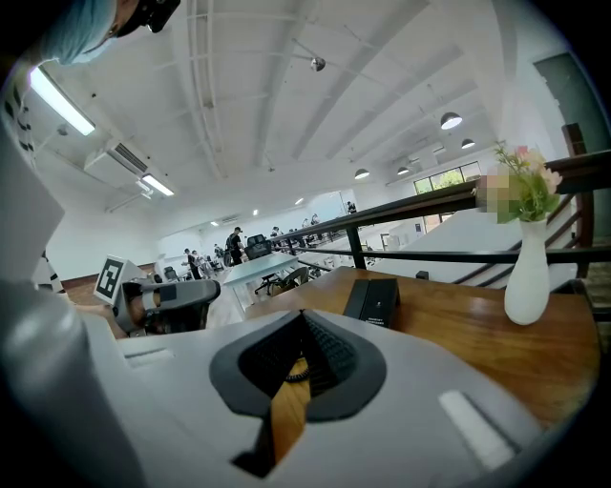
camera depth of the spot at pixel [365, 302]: 0.35 m
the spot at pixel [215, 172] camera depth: 3.98 m
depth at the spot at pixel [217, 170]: 3.87 m
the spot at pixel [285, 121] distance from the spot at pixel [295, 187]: 2.39 m
